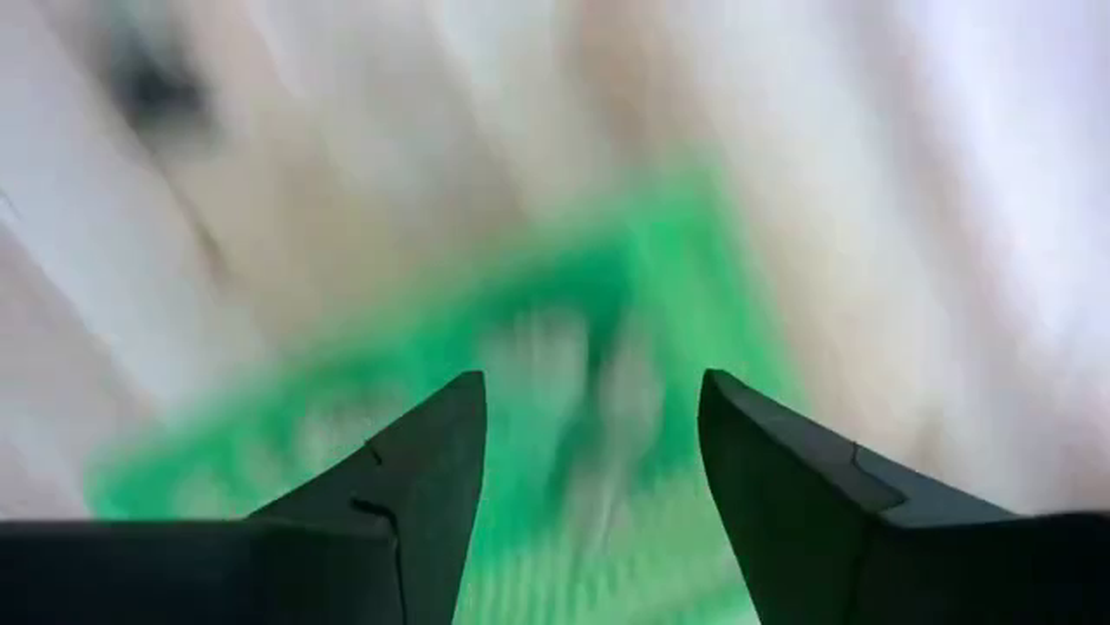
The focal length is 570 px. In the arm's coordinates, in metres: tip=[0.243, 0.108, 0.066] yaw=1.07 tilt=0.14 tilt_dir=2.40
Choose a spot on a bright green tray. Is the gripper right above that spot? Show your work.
Bright green tray: at (649, 263)
Going straight down, the gripper lands at: (576, 313)
Offset right in the picture ≈ 0.024 m
Offset up in the picture ≈ 0.017 m
Picture right, in the arm's axes = (cos(yaw), sin(yaw)) = (cos(1.07), sin(1.07)) = (0.480, 0.877)
Picture up, in the arm's axes = (-sin(yaw), cos(yaw)) = (-0.877, 0.480)
Move = offset right · picture right + offset up · picture up = 0.024 · (0.480, 0.877) + 0.017 · (-0.877, 0.480) = (-0.003, 0.029) m
Goal = tip + move = (0.243, 0.108) + (-0.003, 0.029) = (0.240, 0.137) m
Distance to move = √((-0.003)² + 0.029²) = 0.029 m
Lined up (within 0.02 m)? 0.029 ≥ 0.02, so no
